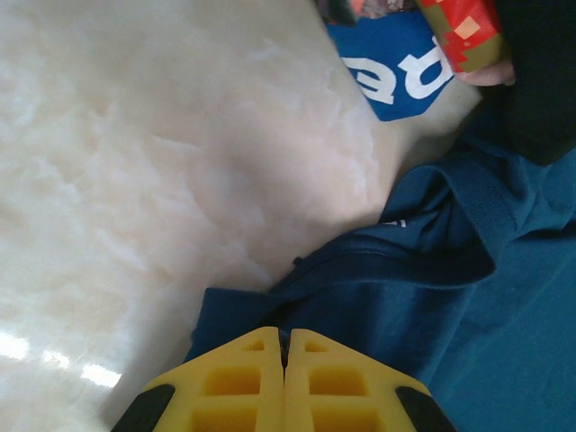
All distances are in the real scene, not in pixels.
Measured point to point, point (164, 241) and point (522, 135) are 19.0 centimetres apart.
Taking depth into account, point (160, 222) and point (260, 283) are 6.4 centimetres apart.
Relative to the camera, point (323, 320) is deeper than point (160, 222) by 4.0 centimetres.
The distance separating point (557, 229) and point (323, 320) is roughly 18.6 centimetres.
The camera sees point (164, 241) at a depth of 17.8 centimetres.
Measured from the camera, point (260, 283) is 20.0 centimetres away.
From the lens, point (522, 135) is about 17.8 centimetres away.
